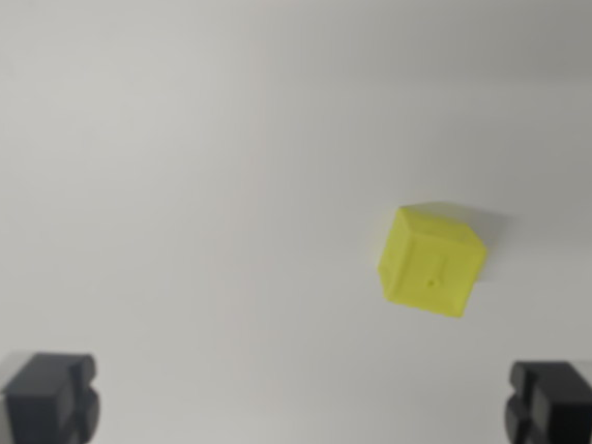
Can you tell if the small yellow cube at column 432, row 262 is more than 60 centimetres away from the camera? Answer yes or no.
no
Give me the range from the camera to the spot at column 237, row 184.
39.0 centimetres
Pick the nearer of the spot at column 386, row 64 and the spot at column 576, row 309.
the spot at column 386, row 64
